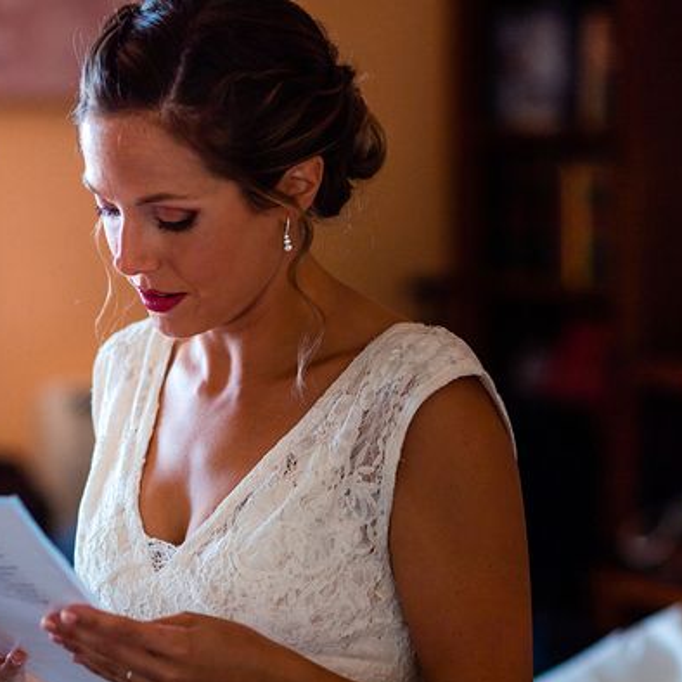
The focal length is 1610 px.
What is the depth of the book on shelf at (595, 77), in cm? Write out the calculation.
Edges: (598, 7), (595, 132)
Physical span ≈ 27.6 cm
Apparent span = √((598 - 595)² + (132 - 7)²) = 125 px
Distance from the camera = focal length · physical span / apparent span = 1610 · 27.6 / 125 = 355.5 cm
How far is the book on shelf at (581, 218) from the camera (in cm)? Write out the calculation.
Edges: (584, 161), (584, 292)
Physical span ≈ 29.5 cm
Apparent span = 292 - 161 = 131 px
Distance from the camera = focal length · physical span / apparent span = 1610 · 29.5 / 131 = 362.6 cm
